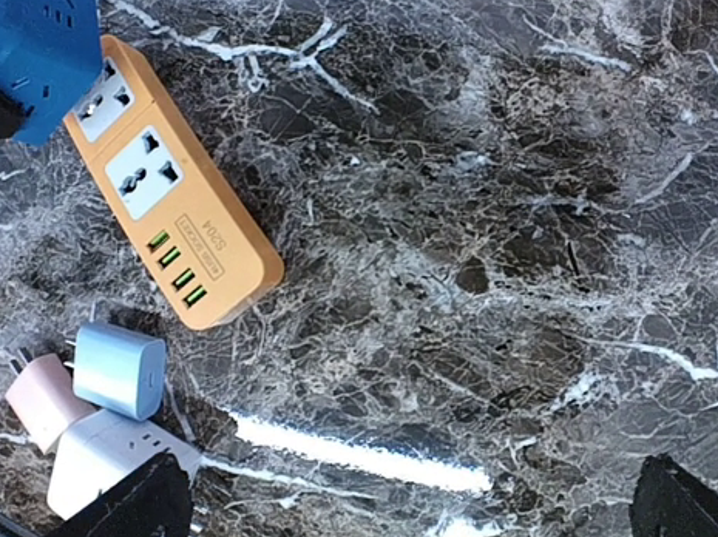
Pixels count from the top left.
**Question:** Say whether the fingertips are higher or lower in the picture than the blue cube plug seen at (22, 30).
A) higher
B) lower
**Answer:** B

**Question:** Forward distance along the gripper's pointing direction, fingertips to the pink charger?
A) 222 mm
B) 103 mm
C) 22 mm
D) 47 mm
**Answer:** B

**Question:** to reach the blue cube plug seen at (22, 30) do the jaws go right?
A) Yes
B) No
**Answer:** B

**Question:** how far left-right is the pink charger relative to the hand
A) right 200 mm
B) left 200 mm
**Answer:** B

